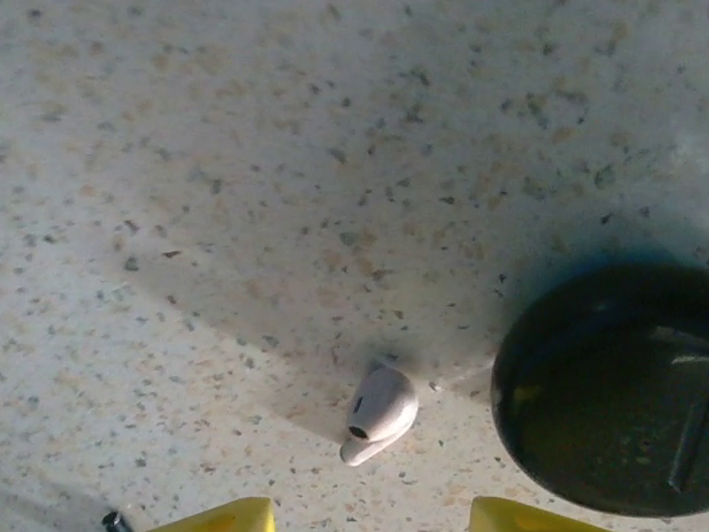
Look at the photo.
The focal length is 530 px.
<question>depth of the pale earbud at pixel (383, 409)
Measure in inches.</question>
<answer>4.1 in.</answer>
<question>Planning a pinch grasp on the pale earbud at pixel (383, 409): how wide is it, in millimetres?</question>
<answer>The pale earbud at pixel (383, 409): about 13 mm.</answer>
